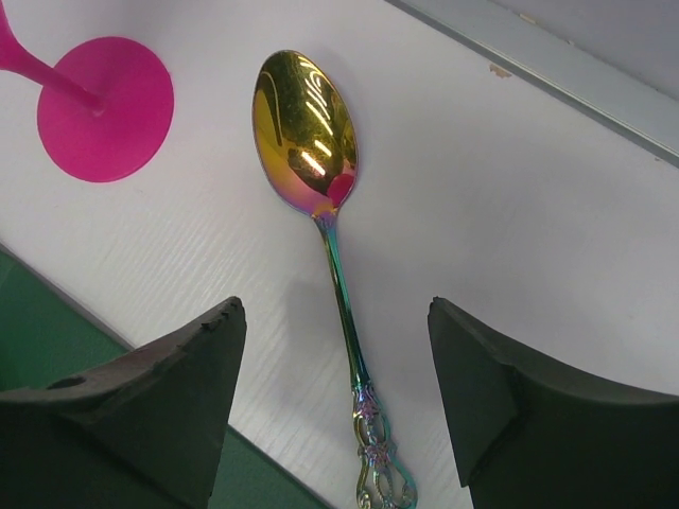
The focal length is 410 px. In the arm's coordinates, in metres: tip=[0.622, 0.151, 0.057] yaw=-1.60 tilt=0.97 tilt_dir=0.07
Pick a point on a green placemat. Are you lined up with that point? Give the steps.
Green placemat: pixel (50, 344)
Going straight down, the gripper lands at: (348, 303)
Error right in the image ≈ -0.147 m
Error up in the image ≈ -0.020 m
Image right, in the arm's axes = (cos(yaw), sin(yaw)) = (cos(-1.60), sin(-1.60)) = (-0.029, -1.000)
Image up, in the arm's axes = (-sin(yaw), cos(yaw)) = (1.000, -0.029)
Move = error right × image right + error up × image up = -0.147 × (-0.029, -1.000) + (-0.020) × (1.000, -0.029) = (-0.016, 0.148) m
New position = tip + move = (0.622, 0.151) + (-0.016, 0.148) = (0.606, 0.299) m
Length of the move = √((-0.016)² + 0.148²) = 0.149 m
Lined up (within 0.02 m)? 0.149 ≥ 0.02, so no
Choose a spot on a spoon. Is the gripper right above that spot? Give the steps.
Spoon: pixel (305, 142)
Going straight down, the gripper lands at: (348, 303)
Error right in the image ≈ -0.015 m
Error up in the image ≈ 0.066 m
Image right, in the arm's axes = (cos(yaw), sin(yaw)) = (cos(-1.60), sin(-1.60)) = (-0.029, -1.000)
Image up, in the arm's axes = (-sin(yaw), cos(yaw)) = (1.000, -0.029)
Move = error right × image right + error up × image up = -0.015 × (-0.029, -1.000) + 0.066 × (1.000, -0.029) = (0.066, 0.013) m
New position = tip + move = (0.622, 0.151) + (0.066, 0.013) = (0.688, 0.164) m
Length of the move = √(0.066² + 0.013²) = 0.067 m
Lined up (within 0.02 m)? 0.067 ≥ 0.02, so no
